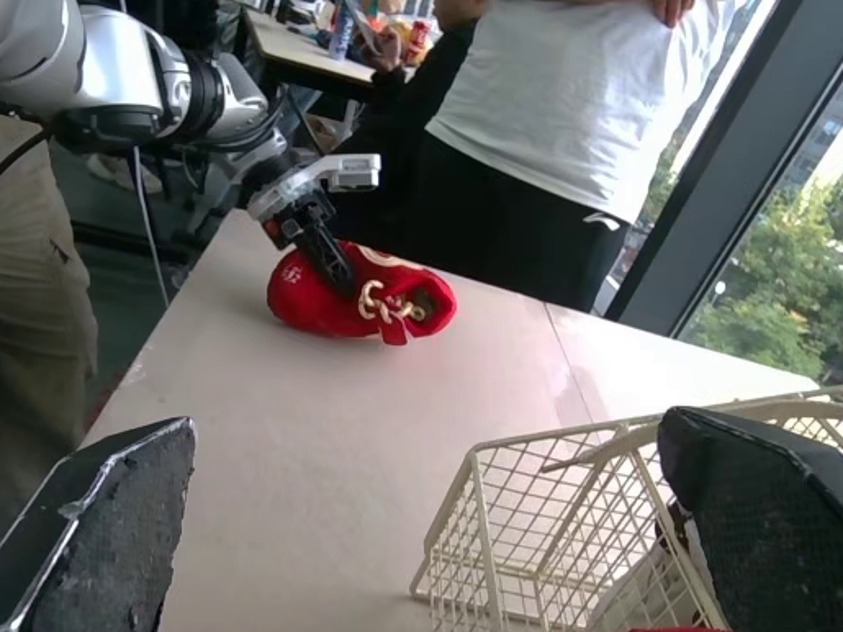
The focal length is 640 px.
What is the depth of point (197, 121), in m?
0.437
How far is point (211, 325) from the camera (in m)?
0.515
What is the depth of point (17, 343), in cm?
74.4
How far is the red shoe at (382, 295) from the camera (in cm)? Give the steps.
Real size ≈ 15.4 cm
Edge pixels: (270, 280), (455, 305)
Size in the image = √((455 − 270)² + (305 − 280)²) = 187 px
Distance from the camera = focal length × real size / size in the image = 640 × 15.4 / 187 = 52.7 cm
